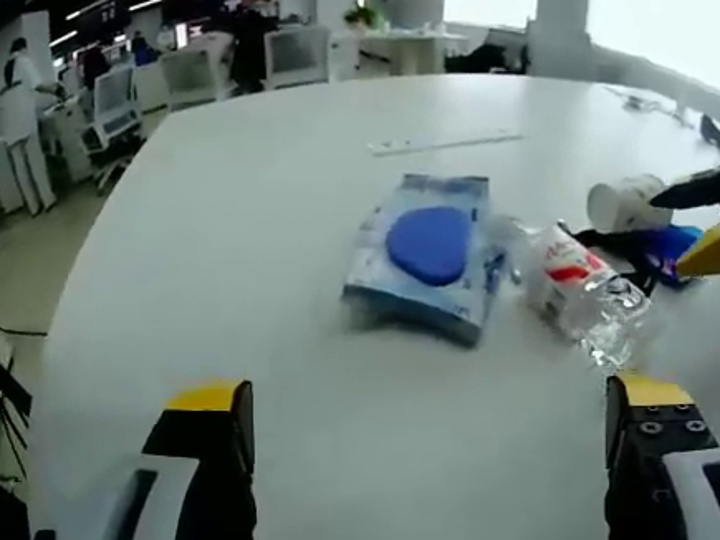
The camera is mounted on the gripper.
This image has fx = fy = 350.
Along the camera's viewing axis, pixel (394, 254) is 305 millimetres out.
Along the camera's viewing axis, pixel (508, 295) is 273 millimetres out.
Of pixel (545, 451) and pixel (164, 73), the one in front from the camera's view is pixel (545, 451).
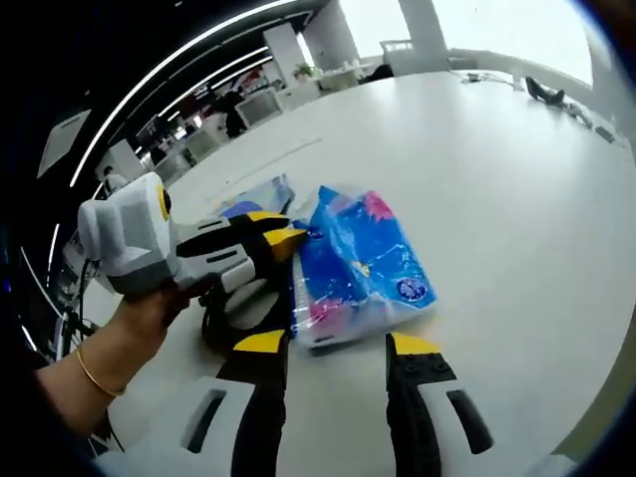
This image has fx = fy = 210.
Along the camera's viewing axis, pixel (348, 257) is 150 millimetres out.
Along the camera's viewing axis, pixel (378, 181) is 245 millimetres out.
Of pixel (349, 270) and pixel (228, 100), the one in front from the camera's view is pixel (349, 270).
